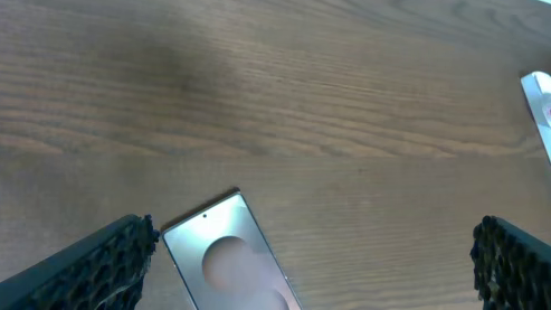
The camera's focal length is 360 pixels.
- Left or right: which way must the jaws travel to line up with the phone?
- left
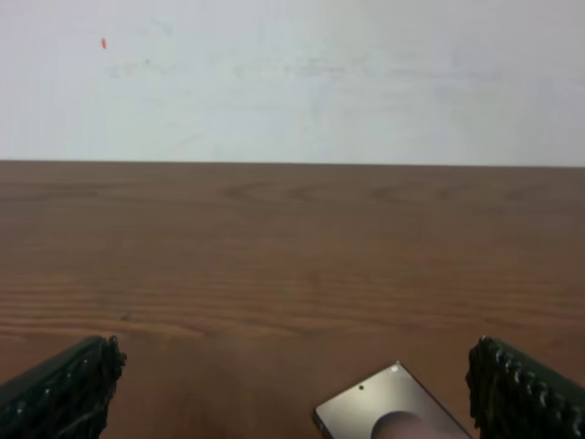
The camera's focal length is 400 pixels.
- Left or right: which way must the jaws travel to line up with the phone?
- right
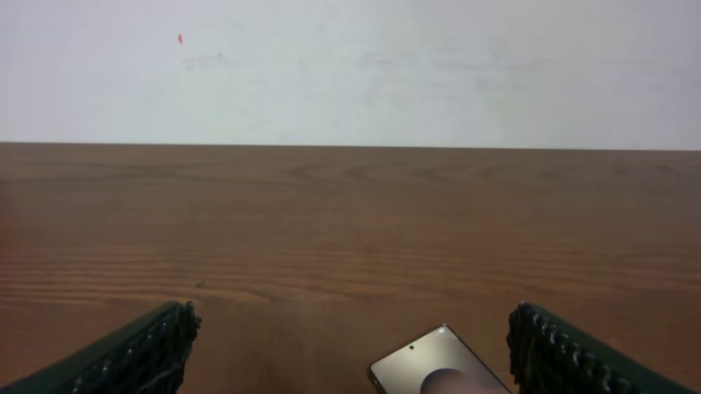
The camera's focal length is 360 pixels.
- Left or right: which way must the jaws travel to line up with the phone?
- right
